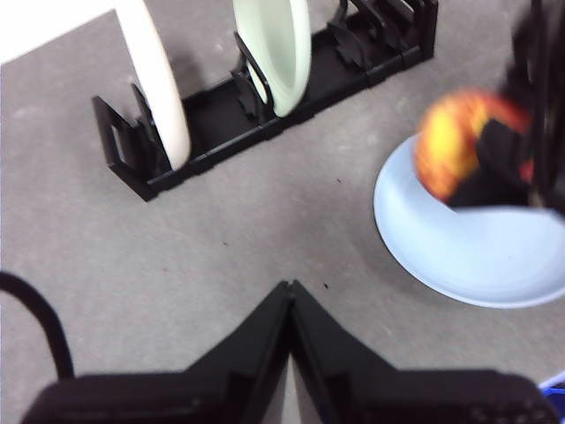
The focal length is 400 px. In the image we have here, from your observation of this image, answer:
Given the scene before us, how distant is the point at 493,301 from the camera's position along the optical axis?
34.7cm

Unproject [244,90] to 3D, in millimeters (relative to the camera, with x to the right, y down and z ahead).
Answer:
(-59, -159, 523)

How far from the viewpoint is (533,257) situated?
1.204ft

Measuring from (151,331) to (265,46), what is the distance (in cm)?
36.3

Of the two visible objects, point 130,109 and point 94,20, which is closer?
point 130,109

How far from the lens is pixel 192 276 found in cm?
43.9

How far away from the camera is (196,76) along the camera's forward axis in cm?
59.3

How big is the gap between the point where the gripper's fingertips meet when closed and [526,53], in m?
0.210

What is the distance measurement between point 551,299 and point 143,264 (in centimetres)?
40.3

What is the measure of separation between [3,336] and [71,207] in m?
0.168

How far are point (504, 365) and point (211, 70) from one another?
0.515 m

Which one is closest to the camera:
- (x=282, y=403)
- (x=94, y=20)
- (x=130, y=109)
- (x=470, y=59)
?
(x=282, y=403)

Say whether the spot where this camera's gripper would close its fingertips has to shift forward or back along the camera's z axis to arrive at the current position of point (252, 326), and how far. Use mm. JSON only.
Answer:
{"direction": "back", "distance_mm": 26}

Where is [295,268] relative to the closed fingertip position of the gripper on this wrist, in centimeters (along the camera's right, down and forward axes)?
(0.5, 2.8, 29.4)

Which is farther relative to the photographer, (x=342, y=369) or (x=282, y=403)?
(x=282, y=403)

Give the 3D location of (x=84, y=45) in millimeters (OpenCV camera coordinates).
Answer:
(-351, -286, 690)

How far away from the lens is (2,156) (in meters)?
0.602

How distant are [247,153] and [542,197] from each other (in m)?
0.349

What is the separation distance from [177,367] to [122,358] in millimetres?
64

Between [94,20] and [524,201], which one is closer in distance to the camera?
[524,201]

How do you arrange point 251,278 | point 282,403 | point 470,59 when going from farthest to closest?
point 470,59
point 251,278
point 282,403

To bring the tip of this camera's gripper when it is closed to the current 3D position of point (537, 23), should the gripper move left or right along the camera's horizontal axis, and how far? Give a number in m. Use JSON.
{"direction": "right", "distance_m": 0.122}

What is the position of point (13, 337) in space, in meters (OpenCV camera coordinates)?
(-0.310, 0.141, 0.452)

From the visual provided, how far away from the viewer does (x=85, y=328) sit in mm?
438

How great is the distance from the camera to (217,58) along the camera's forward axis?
23.65 inches

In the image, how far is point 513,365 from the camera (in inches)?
13.21

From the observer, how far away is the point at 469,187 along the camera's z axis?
27.6 cm
